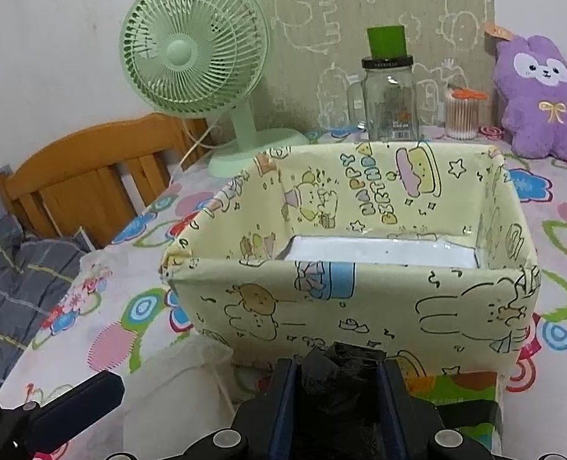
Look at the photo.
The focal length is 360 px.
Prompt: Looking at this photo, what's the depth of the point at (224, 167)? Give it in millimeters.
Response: Close to 567 mm.

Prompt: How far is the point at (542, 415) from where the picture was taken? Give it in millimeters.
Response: 146 mm, roughly.

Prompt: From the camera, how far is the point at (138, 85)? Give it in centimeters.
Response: I'd say 47.3 cm.

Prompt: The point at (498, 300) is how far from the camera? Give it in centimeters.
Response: About 12.9 cm.

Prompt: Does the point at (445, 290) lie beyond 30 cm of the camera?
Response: No.

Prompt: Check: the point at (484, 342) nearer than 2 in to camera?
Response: No.

